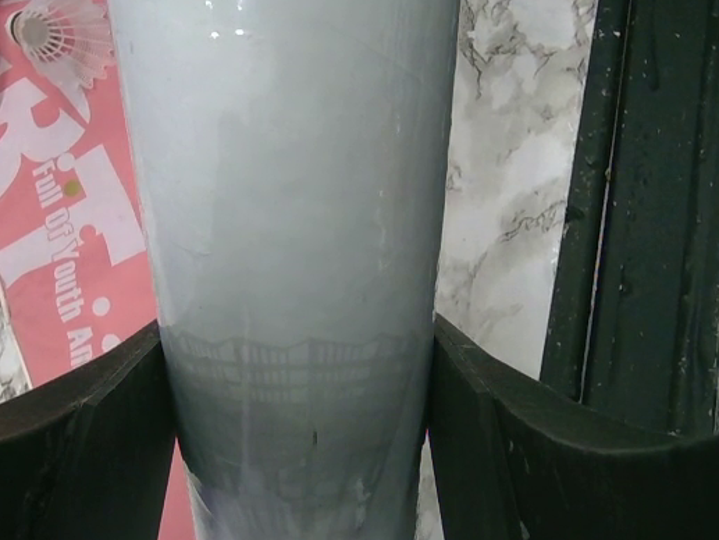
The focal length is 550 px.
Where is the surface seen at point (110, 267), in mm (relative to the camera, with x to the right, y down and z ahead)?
(-155, -1, 330)

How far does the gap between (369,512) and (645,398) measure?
0.769 ft

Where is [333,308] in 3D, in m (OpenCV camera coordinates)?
(-0.005, 0.006, 0.092)

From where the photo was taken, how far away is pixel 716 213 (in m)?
0.306

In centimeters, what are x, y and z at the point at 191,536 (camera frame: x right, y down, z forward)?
(-9.2, 14.6, 29.5)

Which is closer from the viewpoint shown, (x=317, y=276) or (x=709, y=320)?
(x=317, y=276)

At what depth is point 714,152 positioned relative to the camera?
31.3 centimetres

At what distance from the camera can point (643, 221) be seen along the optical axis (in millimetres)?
313

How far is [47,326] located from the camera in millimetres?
327

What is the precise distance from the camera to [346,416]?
10.2cm

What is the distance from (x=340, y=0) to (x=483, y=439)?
71 millimetres

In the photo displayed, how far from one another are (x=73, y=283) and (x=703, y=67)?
40.0 centimetres

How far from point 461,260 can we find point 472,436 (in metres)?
0.229

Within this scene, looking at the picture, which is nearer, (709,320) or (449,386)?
(449,386)

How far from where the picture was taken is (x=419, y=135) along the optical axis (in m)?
0.089

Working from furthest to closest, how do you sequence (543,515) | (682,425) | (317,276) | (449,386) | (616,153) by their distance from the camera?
(616,153) > (682,425) > (449,386) > (317,276) > (543,515)

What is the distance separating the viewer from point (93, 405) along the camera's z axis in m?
0.085

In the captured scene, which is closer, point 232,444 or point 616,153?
point 232,444

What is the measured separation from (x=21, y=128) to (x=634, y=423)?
16.78 inches

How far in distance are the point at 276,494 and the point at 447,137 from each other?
0.076 meters

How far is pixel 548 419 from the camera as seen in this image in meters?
0.081

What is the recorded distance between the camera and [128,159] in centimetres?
34.5

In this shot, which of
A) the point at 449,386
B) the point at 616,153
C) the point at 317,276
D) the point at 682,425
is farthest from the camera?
the point at 616,153
